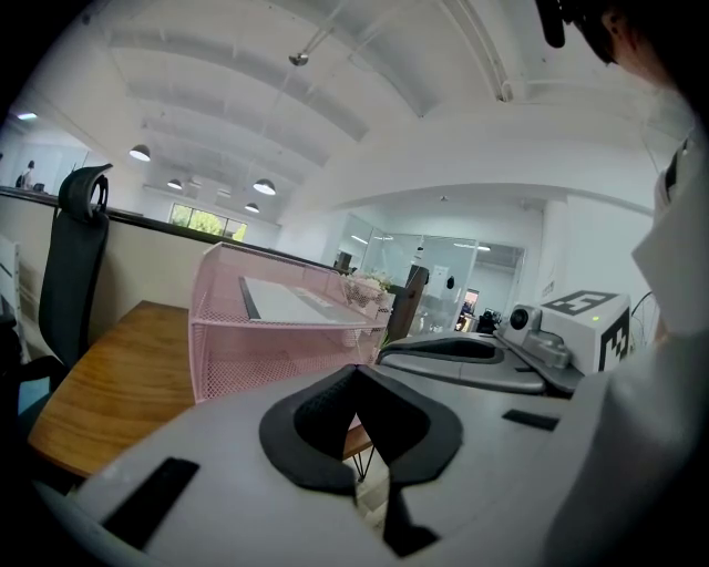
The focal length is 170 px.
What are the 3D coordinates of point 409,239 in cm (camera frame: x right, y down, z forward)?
(131.4, -108.8, 396.2)

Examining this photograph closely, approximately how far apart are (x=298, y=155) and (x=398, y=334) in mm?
4403

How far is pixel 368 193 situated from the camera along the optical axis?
7.638 feet

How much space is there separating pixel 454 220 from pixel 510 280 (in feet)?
10.06

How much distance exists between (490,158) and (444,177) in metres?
0.50

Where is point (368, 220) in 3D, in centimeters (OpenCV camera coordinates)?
(32.7, -168.5, 431.7)

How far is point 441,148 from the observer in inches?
59.00

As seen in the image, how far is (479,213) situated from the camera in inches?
106.29

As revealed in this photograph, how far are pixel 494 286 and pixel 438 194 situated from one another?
457.5cm

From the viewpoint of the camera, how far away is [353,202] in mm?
2675

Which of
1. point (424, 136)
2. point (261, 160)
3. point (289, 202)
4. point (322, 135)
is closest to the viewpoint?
point (424, 136)

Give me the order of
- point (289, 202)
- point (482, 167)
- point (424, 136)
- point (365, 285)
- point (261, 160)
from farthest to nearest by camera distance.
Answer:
point (289, 202), point (261, 160), point (424, 136), point (482, 167), point (365, 285)

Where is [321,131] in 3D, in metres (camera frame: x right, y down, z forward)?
(-0.686, -3.059, 2.634)

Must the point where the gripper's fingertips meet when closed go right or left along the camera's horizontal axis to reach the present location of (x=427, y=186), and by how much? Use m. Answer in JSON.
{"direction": "right", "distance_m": 0.773}

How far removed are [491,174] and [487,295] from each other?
482.4 cm

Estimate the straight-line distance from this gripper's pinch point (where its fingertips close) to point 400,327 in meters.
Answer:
1.76

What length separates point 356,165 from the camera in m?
2.67

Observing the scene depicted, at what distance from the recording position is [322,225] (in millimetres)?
3618

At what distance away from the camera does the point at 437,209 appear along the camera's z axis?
3192 millimetres

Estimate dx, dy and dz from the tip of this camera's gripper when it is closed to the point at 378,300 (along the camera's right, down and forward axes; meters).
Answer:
(0.078, 0.013, 0.534)

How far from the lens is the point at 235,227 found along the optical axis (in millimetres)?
4804

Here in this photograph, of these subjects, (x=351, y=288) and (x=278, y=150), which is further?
(x=278, y=150)

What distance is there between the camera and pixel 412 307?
1.71m

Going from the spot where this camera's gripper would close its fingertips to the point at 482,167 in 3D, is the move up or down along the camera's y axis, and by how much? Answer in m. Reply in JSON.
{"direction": "up", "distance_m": 1.150}

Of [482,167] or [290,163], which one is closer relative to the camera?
[482,167]

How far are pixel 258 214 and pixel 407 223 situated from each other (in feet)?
16.45

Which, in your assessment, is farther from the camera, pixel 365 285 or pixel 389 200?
pixel 389 200
